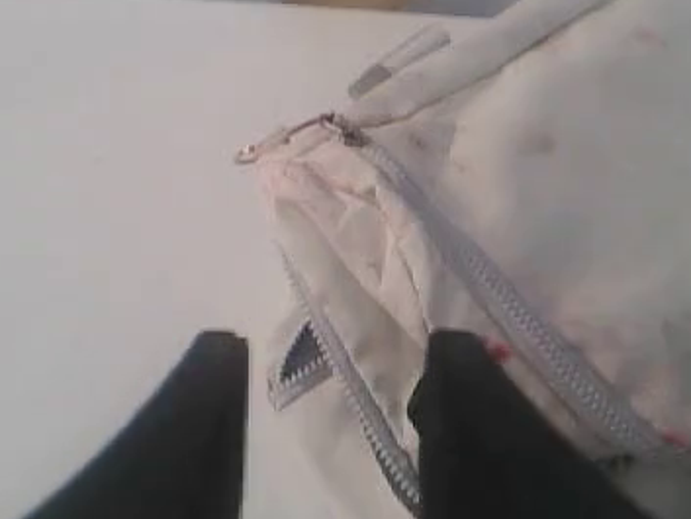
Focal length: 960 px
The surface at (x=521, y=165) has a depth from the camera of 425mm.
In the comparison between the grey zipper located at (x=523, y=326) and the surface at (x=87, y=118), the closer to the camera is the grey zipper located at (x=523, y=326).
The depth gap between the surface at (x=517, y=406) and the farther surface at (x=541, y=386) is 280mm.
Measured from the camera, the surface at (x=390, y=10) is 800mm away.
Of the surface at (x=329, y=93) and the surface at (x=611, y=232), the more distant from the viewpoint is the surface at (x=329, y=93).
